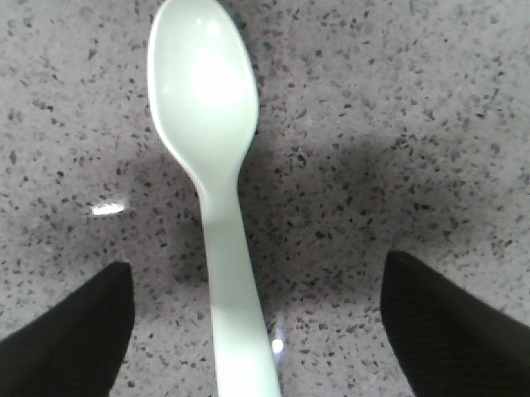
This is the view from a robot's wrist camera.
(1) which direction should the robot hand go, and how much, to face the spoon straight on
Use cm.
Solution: Left: 1.7 centimetres, up: 5.3 centimetres.
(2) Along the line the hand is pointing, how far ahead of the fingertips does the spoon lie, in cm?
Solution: 3.1 centimetres.
